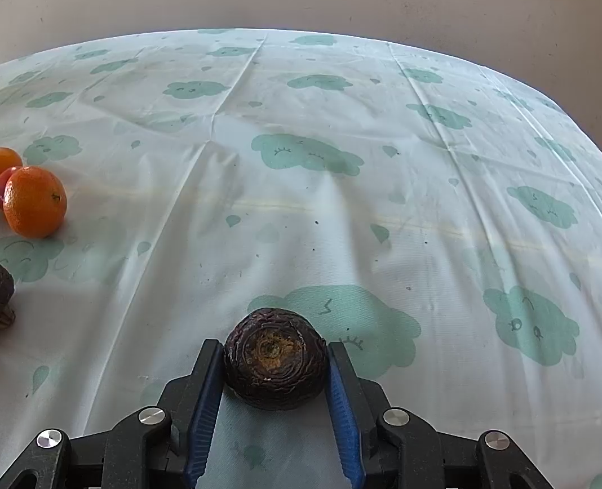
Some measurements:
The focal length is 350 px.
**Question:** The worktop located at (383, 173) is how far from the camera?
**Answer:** Depth: 21 cm.

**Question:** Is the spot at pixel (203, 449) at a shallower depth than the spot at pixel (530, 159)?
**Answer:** Yes

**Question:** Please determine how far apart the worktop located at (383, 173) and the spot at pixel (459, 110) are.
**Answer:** About 17 cm, straight-line.

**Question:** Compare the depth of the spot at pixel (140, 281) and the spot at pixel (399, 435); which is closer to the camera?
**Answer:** The closer one is the spot at pixel (399, 435).

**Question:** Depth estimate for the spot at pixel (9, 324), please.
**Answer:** Depth: 12 cm.

